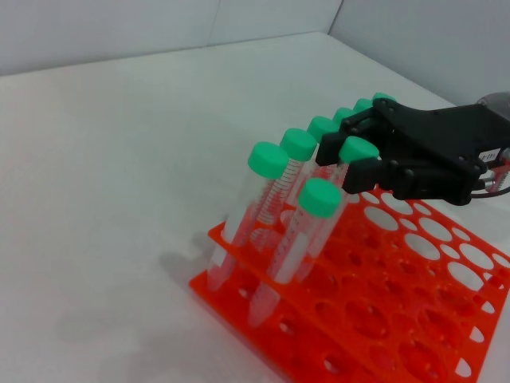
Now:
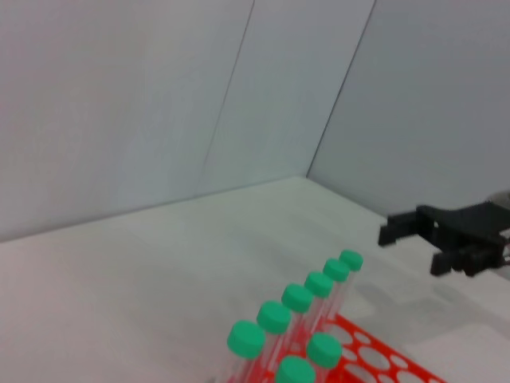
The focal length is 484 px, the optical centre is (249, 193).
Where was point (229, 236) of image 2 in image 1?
[244, 87]
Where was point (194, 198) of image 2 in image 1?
[206, 46]
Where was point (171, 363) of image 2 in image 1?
[187, 201]
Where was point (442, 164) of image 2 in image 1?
[480, 19]
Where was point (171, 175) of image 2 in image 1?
[182, 15]
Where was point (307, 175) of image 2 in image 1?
[329, 32]
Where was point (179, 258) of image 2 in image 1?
[192, 105]
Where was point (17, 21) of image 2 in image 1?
out of view
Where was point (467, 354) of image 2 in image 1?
[486, 212]
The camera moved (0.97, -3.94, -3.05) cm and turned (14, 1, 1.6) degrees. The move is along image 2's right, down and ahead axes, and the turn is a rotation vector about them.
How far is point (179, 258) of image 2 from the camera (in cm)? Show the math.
Match in image 1: (192, 105)
Lens distortion: small
With the camera's turn undone = (192, 105) rotated by (-14, -1, -1.6) degrees = (183, 226)
Shift in y = 226 - 258 = -32 px
Pixels from centre = 226 - 193 = 33 px
Depth = (focal length * move down - pixels from centre * move ahead) / shift = (484 * (-3.94) - 33 * (-3.05)) / (-32) = (-1906.96 - (-100.65)) / (-32) = -1806.31 / (-32) = 56.4 cm
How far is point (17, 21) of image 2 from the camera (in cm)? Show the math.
Match in image 1: out of view, so can't triangulate
Depth by eye ~ 40.2 cm
